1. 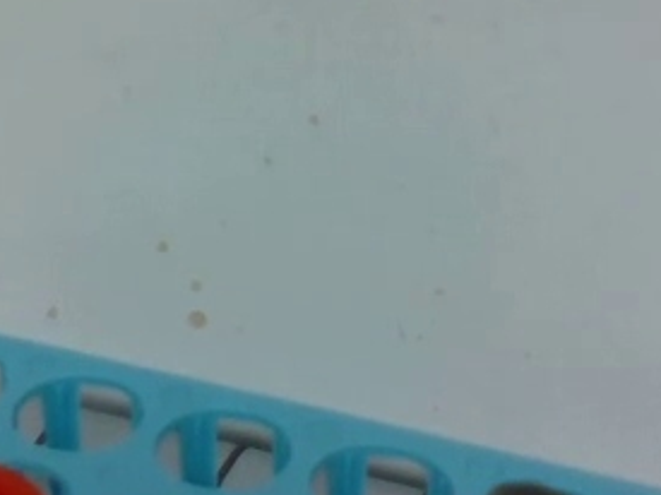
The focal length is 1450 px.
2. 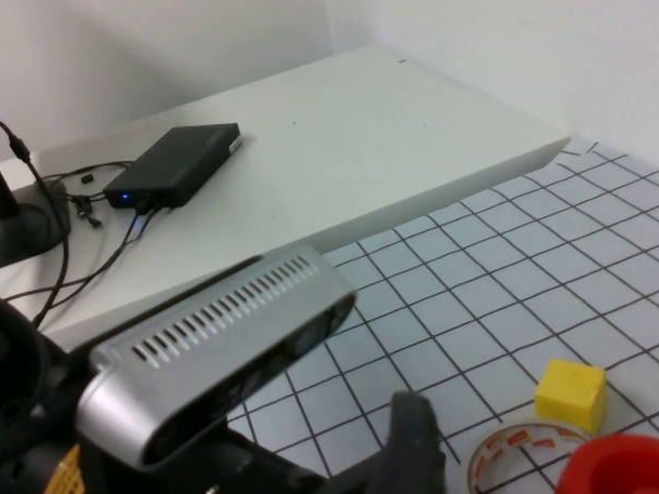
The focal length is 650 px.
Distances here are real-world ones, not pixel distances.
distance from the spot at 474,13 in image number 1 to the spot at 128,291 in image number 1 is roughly 11.1 cm
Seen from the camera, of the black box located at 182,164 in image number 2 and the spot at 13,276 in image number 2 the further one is the black box located at 182,164 in image number 2.
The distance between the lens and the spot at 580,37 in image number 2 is 69.1 cm.
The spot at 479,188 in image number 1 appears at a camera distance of 30.0 cm.
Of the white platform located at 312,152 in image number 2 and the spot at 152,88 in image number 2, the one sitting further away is the spot at 152,88 in image number 2.
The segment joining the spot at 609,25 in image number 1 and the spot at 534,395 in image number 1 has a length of 8.7 cm.
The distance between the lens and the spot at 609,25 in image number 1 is 27.4 cm.
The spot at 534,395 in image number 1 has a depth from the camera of 32.1 cm.
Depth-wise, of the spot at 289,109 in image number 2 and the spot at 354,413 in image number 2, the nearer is the spot at 354,413 in image number 2.
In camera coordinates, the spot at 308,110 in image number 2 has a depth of 104.6 cm.
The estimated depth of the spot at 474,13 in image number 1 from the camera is 28.0 cm.
